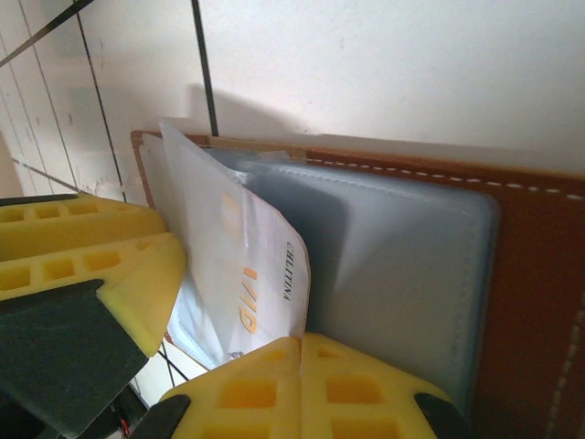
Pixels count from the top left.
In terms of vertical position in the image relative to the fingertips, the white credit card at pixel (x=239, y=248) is further up.
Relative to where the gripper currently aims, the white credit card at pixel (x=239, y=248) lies 1.7 centimetres to the left and 2.1 centimetres up.
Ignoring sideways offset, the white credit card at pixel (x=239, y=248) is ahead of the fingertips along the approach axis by 1.9 centimetres.
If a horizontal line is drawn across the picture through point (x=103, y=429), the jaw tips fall above it.
